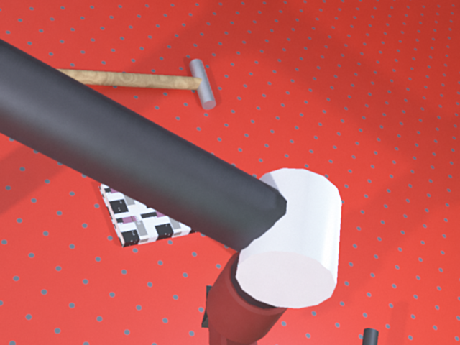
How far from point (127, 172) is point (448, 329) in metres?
0.860

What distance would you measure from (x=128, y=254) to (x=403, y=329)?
48.3cm

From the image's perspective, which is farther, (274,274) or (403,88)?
(403,88)

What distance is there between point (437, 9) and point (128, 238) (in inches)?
48.58

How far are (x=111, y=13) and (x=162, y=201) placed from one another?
94.1 cm

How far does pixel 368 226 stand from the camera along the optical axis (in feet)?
4.111

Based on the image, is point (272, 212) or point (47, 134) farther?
point (272, 212)

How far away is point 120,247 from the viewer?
1037 mm

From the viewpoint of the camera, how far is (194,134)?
1240 millimetres

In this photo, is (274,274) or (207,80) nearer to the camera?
(274,274)

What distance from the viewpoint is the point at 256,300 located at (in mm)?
591

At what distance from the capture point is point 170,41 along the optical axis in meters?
1.376

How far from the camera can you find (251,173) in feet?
4.037

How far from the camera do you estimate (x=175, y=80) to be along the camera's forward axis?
1.273m

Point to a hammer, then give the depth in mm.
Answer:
(152, 80), 1253 mm

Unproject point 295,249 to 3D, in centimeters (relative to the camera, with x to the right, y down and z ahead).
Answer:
(5.0, 5.8, 51.0)

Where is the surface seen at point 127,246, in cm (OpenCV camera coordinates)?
(-15.9, 11.4, 104.1)

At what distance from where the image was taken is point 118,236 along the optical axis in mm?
1047
